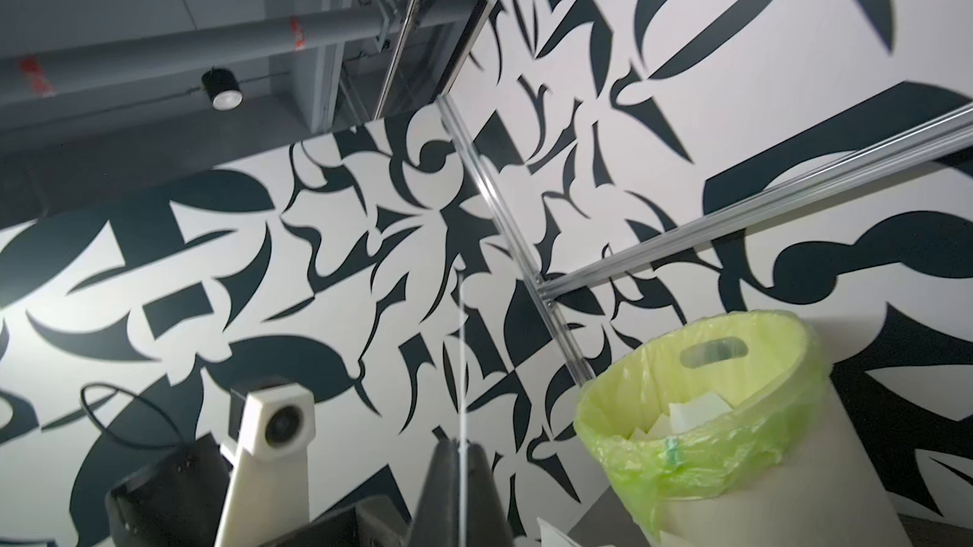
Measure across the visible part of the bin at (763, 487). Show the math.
Physical size ≈ 21.5 cm
Edge pixels: (644, 531), (855, 435)
Size in pixels = √((855 - 644)² + (531 - 435)²) = 232 px
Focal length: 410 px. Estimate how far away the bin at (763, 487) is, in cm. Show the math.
Distance = focal length × physical size / size in pixels = 410 × 21.5 / 232 = 38.0 cm
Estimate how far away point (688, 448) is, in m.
0.35
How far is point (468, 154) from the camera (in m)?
1.02
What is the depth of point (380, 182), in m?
0.93
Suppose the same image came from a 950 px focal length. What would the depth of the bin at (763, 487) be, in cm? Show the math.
Distance = focal length × physical size / size in pixels = 950 × 21.5 / 232 = 88.0 cm
